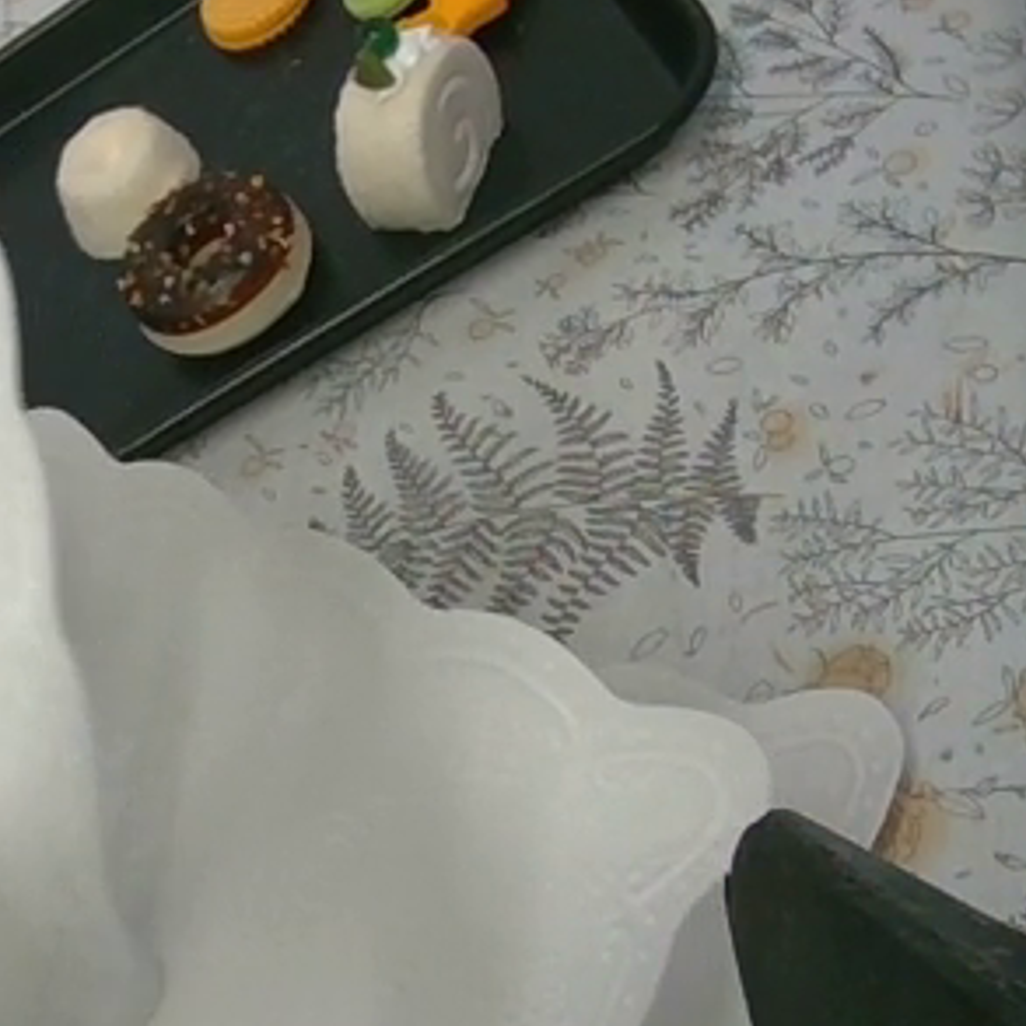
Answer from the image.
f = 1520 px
* **the chocolate doughnut at pixel x=215, y=267 width:** 6.7 centimetres
* **the chocolate doughnut at pixel x=215, y=267 camera distance:** 52.2 centimetres
